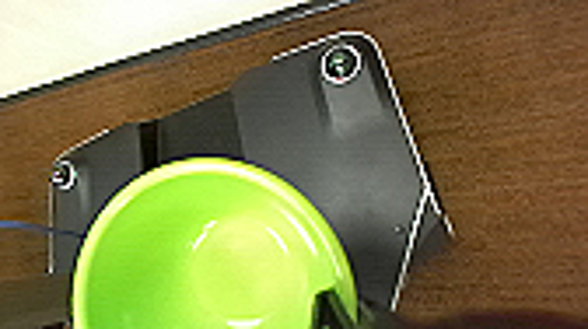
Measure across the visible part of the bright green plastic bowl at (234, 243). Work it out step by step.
Actual size ≈ 12.6 cm
Opposite edges: (85, 243), (337, 243)
Size in pixels = 337 - 85 = 252 px
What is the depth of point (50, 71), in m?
0.90
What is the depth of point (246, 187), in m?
0.17
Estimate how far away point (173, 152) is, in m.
0.58
